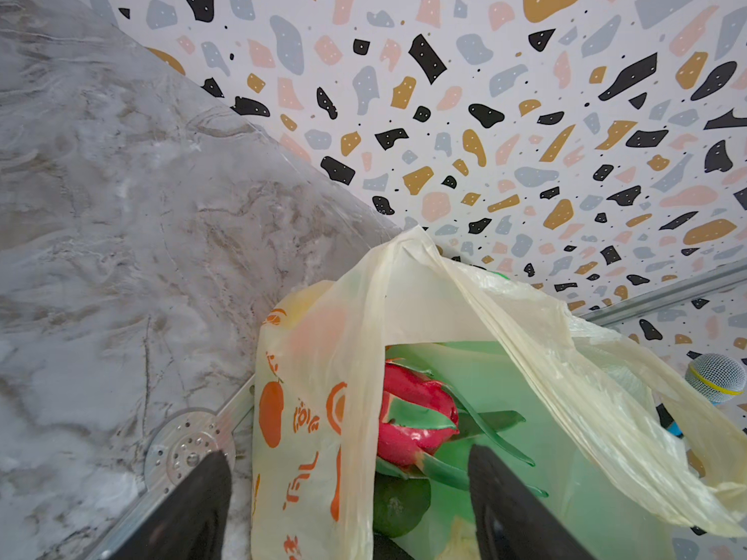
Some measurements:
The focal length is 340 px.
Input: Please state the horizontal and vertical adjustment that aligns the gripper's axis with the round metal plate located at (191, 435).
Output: 12.8 cm to the left, 14.1 cm down
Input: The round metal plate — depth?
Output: 27.5 cm
